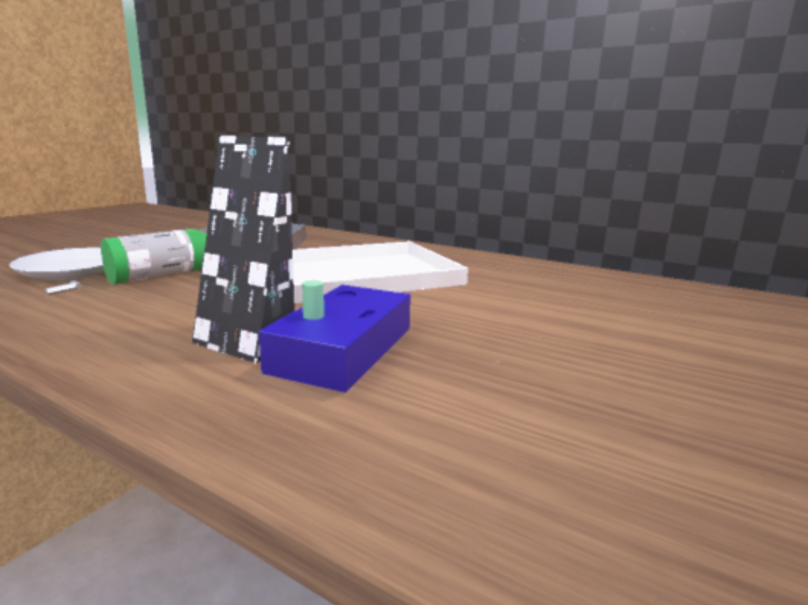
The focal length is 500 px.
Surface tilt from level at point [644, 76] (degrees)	90°
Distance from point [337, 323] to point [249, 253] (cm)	10cm
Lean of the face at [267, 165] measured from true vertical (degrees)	16°
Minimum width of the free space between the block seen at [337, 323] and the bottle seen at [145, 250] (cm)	25cm
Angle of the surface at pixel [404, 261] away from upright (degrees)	89°
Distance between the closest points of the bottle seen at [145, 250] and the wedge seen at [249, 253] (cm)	20cm
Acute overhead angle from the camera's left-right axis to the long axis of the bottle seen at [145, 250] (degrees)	45°
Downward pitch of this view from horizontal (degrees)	19°
